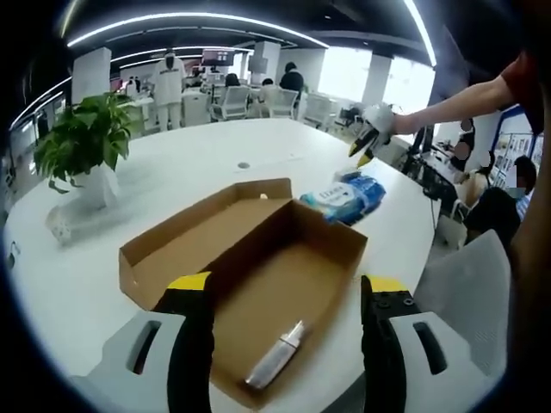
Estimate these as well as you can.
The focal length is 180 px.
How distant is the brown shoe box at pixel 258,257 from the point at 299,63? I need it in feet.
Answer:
22.1
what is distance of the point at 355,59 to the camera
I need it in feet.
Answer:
12.3
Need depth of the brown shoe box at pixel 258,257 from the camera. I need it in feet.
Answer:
1.0
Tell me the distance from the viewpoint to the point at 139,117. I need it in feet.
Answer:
6.8
